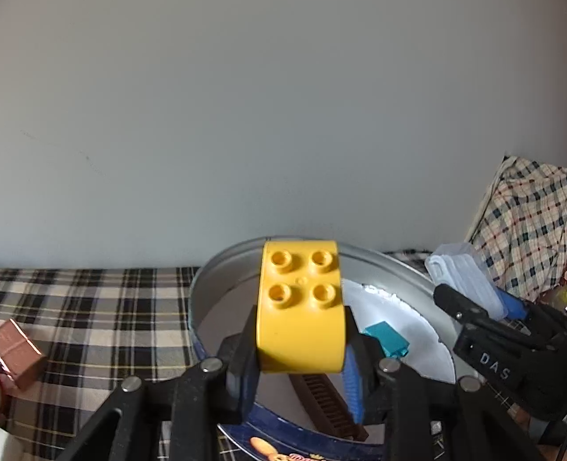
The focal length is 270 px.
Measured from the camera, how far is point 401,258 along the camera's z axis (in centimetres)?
50.1

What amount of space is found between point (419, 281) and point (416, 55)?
37.2 cm

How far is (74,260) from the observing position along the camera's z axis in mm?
298

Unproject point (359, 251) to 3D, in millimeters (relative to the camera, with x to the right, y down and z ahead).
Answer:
(102, 27, 352)

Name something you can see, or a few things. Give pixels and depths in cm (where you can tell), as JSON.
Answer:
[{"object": "round metal tin", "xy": [220, 271], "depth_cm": 28.0}, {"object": "yellow studded block", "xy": [300, 311], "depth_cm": 9.5}, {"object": "teal brick", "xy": [386, 340]}, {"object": "brown comb", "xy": [329, 404], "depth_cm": 17.4}, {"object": "brown box", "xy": [17, 353]}, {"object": "black-and-white plaid sheet", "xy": [88, 298], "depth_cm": 25.3}]

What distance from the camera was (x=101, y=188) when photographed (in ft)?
0.948

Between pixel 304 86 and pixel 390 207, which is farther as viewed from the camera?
pixel 390 207

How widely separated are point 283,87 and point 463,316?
325 millimetres

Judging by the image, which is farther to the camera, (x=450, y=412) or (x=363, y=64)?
(x=363, y=64)

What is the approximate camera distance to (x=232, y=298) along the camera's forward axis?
298mm

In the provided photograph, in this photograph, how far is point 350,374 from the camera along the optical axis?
0.081 metres

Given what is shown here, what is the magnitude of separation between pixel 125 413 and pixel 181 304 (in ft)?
0.823

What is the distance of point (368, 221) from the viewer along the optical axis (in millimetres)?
467

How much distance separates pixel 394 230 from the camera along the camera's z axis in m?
0.503

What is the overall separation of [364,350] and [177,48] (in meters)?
0.350

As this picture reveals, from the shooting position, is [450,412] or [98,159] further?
[98,159]

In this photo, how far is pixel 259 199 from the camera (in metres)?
0.375

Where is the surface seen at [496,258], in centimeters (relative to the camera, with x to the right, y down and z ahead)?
(56.1, 6.6, 54.9)
